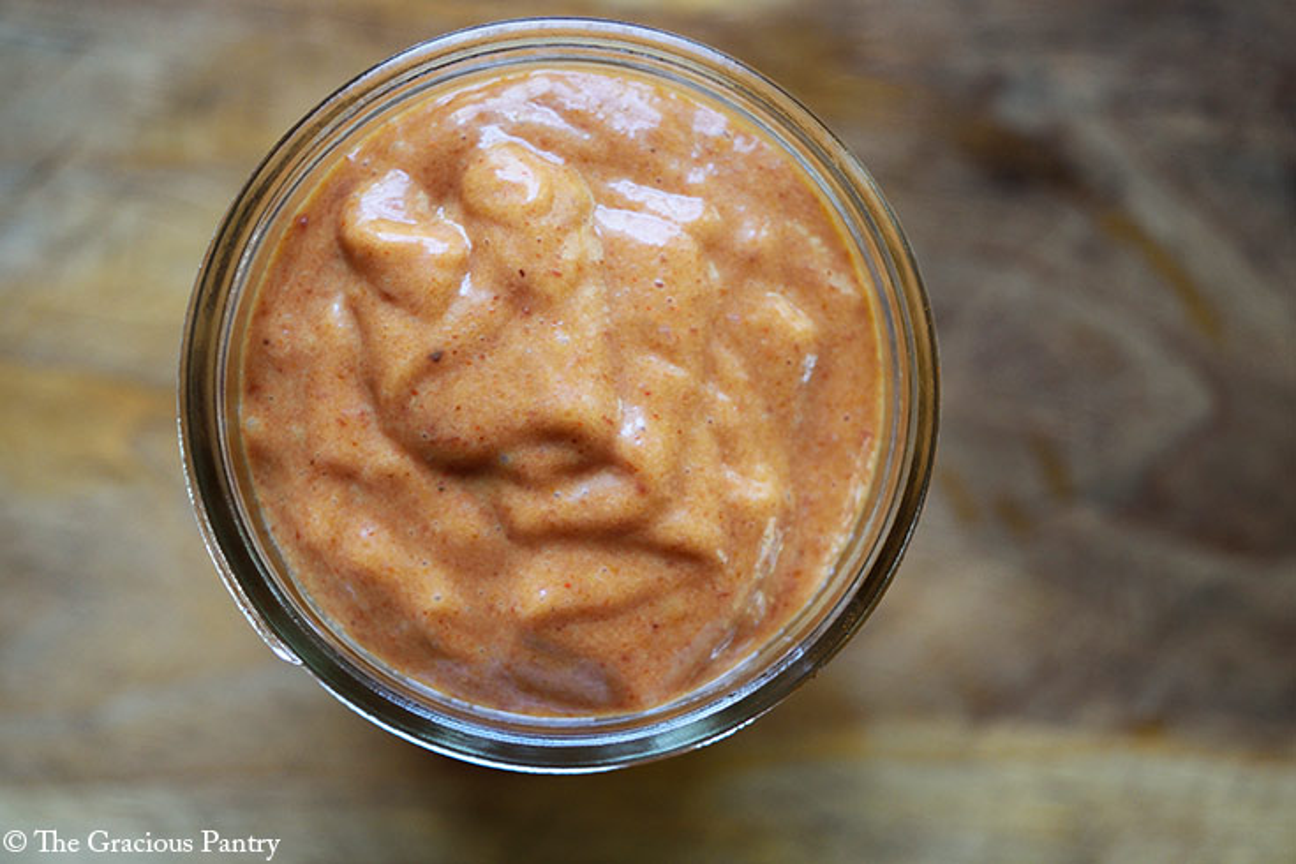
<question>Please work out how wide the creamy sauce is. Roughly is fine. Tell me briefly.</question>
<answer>The creamy sauce: about 3 inches.</answer>
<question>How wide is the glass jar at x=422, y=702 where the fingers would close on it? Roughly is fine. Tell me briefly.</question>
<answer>About 3 inches, judging by the image.</answer>
